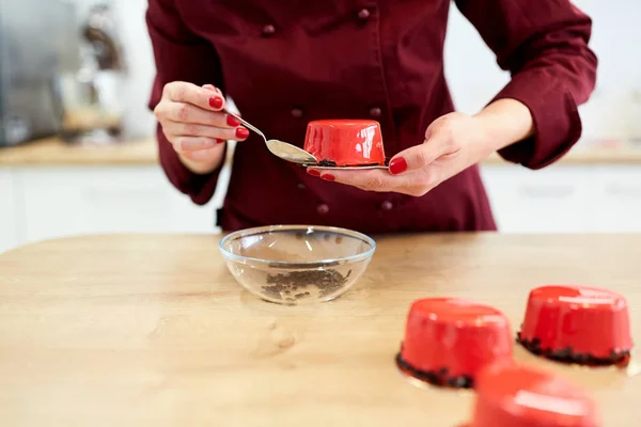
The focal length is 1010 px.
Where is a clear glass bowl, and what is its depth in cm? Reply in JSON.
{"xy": [297, 262], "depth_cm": 92.5}
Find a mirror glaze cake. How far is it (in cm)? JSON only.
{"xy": [453, 341], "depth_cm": 77.5}
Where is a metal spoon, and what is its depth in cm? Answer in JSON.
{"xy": [280, 145], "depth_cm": 102.8}
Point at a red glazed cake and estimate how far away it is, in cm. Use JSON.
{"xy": [577, 325], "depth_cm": 80.9}
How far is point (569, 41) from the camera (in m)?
1.17
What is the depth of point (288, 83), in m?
1.17
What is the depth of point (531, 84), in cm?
110.7
